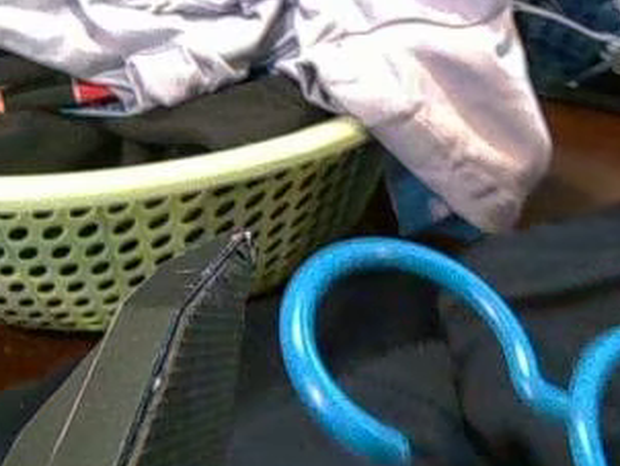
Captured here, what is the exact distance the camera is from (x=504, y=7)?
303 millimetres

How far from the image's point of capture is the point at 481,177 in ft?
1.015

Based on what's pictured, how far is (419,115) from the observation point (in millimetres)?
293

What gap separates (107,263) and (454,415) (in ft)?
0.498

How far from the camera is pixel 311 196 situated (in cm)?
32.9

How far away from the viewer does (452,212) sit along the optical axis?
13.87 inches

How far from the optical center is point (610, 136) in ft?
1.568

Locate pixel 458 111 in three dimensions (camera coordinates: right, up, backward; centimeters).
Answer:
(5.5, 4.4, -29.7)

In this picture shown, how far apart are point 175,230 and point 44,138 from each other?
61 millimetres

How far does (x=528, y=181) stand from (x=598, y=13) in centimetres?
11.7

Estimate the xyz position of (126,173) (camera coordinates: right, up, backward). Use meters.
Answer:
(-0.058, 0.019, -0.276)

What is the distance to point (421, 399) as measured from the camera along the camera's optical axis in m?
0.224

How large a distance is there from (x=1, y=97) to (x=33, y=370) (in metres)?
0.100

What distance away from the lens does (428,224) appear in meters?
0.355

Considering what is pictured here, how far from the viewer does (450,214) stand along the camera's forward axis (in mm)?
354

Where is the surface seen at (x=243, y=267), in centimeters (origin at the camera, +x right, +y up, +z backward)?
(-0.8, -0.4, -10.4)

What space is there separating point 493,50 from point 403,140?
0.048 m
